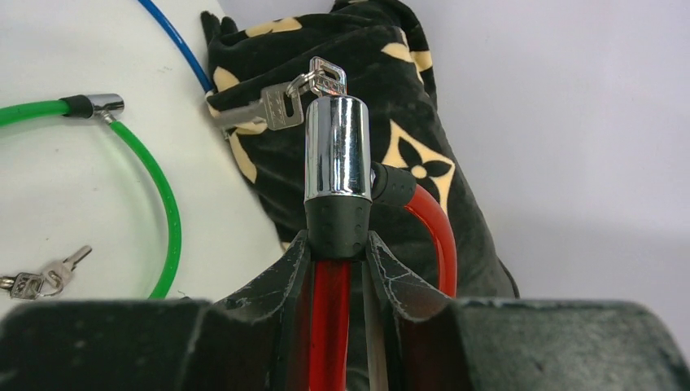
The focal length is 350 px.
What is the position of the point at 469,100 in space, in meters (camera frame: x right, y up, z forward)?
(0.222, 0.169, 0.619)

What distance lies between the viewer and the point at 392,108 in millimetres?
486

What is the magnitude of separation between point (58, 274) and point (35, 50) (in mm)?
217

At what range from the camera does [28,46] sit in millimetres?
322

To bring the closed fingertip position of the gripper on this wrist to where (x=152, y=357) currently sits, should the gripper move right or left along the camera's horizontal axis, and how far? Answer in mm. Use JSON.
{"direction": "left", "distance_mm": 16}

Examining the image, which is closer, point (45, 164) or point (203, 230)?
point (45, 164)

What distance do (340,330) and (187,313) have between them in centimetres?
9.7

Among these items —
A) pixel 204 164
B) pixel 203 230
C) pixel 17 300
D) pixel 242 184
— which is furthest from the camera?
pixel 242 184

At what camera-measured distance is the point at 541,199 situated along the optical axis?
619 mm

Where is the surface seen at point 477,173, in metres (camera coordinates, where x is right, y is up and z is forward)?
(0.244, 0.043, 0.640)

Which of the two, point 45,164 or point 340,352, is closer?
point 340,352

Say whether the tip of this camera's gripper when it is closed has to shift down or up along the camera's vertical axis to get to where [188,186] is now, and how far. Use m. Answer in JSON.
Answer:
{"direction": "up", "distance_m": 0.028}

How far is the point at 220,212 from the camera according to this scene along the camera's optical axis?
43.9 cm

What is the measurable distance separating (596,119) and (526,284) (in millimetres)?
311

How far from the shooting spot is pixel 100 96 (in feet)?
1.119

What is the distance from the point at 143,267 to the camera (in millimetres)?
322

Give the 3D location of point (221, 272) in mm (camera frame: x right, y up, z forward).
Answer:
(-138, -86, 399)

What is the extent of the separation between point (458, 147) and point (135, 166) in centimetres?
51.1

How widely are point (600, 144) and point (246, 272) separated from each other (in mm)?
591

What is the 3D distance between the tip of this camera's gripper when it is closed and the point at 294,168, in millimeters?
333

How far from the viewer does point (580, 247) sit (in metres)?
0.614

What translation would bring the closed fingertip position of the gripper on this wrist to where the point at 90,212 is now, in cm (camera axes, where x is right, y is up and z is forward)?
(-21.8, 0.3, 15.4)

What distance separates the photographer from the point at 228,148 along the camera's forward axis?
1.671 ft

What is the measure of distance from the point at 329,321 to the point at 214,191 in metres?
0.364

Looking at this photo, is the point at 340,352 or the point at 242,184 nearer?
the point at 340,352

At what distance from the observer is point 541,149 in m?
0.603

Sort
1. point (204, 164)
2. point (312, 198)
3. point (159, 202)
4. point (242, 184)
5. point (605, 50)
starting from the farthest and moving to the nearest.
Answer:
point (605, 50), point (242, 184), point (204, 164), point (159, 202), point (312, 198)
